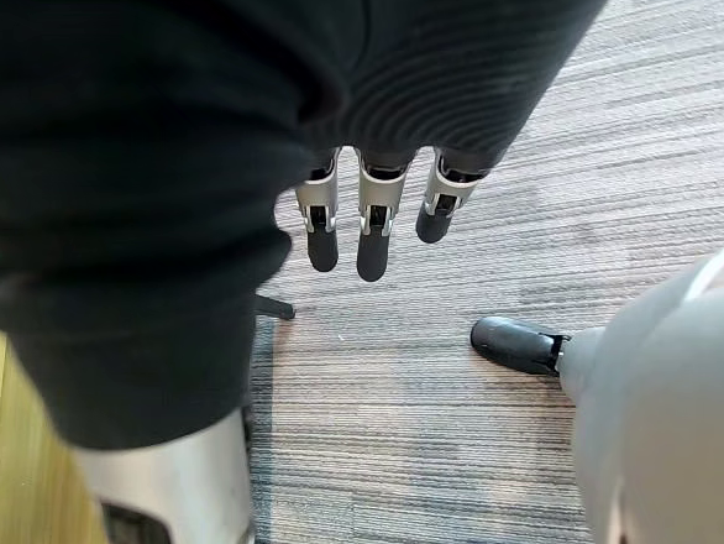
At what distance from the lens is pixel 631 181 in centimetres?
52.7

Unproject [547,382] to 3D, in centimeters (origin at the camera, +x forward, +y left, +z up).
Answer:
(51.0, -25.2, -15.1)

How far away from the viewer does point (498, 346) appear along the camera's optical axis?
0.52 metres

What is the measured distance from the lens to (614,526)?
0.14 m

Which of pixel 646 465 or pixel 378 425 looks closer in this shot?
pixel 646 465

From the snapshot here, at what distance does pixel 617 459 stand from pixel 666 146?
54.7 centimetres

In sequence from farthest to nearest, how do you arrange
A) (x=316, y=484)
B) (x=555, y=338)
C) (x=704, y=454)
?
1. (x=316, y=484)
2. (x=555, y=338)
3. (x=704, y=454)

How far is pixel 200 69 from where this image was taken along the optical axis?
3.8 cm

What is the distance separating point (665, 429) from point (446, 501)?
0.48m

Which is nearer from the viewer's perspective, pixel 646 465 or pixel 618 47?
pixel 646 465

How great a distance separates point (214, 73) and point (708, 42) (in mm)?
760

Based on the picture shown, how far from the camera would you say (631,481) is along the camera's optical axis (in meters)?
0.14

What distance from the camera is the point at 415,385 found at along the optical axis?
55.8 cm

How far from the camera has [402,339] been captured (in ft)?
1.89

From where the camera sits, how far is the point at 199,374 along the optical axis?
0.05m

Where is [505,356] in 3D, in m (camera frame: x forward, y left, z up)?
(0.516, -0.198, -0.117)

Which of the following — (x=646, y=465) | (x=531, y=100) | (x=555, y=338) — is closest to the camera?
(x=531, y=100)

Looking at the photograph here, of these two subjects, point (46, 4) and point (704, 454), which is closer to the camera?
point (46, 4)

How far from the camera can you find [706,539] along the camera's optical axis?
9.3 cm

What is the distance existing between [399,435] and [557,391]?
22.8 centimetres

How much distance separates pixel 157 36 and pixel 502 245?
572 millimetres

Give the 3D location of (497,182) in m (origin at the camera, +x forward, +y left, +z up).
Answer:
(0.580, -0.206, 0.136)
